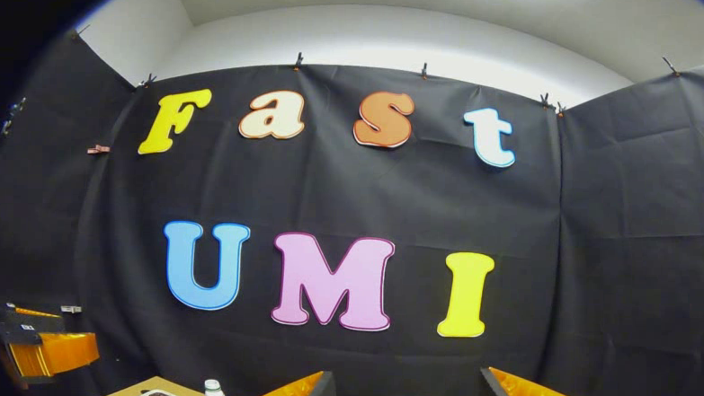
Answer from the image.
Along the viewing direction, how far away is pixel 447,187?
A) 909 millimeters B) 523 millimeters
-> A
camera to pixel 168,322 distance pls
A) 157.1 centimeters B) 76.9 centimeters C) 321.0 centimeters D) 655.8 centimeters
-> B
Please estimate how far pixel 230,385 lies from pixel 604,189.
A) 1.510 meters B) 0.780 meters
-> A
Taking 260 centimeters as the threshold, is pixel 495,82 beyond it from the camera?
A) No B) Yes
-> A
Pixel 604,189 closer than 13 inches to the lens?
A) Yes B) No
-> B
